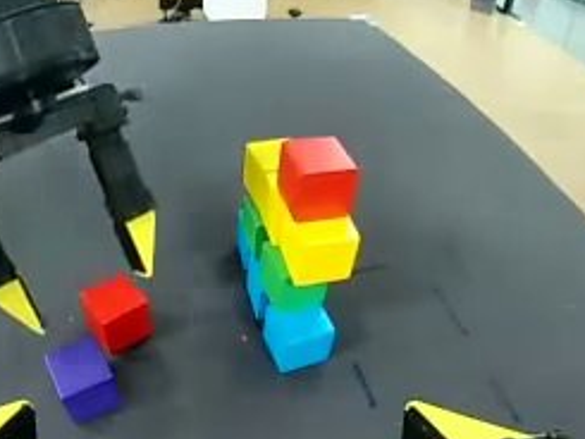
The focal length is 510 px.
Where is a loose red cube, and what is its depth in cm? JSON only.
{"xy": [118, 311], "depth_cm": 27.3}
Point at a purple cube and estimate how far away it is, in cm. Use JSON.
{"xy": [79, 378], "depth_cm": 24.0}
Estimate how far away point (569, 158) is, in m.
1.936
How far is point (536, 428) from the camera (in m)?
0.249
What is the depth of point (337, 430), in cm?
25.5
